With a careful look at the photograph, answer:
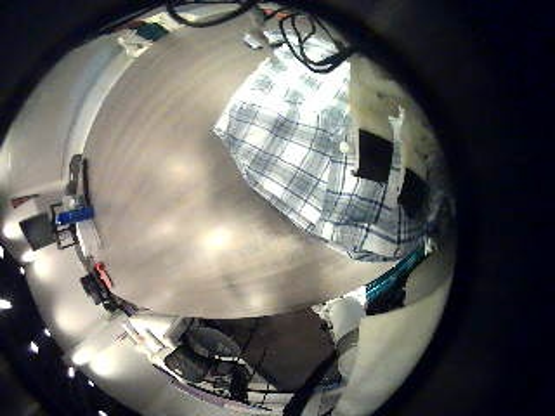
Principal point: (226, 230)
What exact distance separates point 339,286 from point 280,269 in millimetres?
124

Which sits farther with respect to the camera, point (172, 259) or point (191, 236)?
point (172, 259)

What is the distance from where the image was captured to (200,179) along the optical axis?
0.739ft

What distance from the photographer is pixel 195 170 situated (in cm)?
22.5

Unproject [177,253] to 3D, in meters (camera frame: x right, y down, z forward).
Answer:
(-0.115, 0.056, 0.296)

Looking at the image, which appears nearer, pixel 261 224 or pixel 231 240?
pixel 261 224

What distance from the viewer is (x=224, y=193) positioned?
8.49 inches

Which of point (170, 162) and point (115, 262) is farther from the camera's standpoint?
point (115, 262)

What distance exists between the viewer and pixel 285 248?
0.201 m

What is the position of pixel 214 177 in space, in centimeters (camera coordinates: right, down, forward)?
(-2.0, -9.2, 21.5)

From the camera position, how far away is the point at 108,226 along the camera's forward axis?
17.34 inches

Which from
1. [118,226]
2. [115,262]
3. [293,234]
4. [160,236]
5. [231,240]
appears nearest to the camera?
[293,234]

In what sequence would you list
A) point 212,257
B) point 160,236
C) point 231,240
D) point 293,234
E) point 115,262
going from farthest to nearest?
1. point 115,262
2. point 160,236
3. point 212,257
4. point 231,240
5. point 293,234

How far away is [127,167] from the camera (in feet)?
0.991

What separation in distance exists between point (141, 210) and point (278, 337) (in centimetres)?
181.7

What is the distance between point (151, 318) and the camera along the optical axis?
1.464 metres

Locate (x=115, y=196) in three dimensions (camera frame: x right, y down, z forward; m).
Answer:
(-0.391, -0.120, 0.363)

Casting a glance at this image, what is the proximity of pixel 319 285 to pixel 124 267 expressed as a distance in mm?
677

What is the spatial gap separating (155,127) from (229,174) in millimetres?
238

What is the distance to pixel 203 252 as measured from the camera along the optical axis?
0.264 metres

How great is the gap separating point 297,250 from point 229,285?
152 mm

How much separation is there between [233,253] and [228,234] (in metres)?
0.038

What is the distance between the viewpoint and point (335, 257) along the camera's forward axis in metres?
0.172
